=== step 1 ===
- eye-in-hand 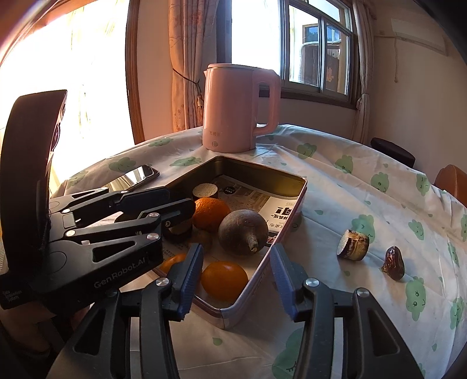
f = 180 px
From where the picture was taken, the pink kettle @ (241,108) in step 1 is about 363 millimetres away.
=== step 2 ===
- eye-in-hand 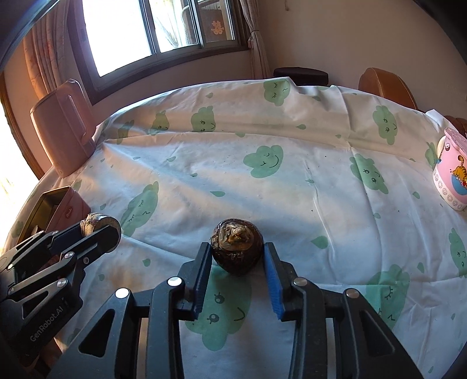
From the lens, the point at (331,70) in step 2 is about 1469 millimetres away.
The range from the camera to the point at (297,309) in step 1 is 65 millimetres.
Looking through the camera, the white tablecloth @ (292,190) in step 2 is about 162 millimetres away.
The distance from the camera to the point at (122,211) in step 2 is 177 millimetres.
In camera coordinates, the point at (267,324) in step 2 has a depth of 93 millimetres.
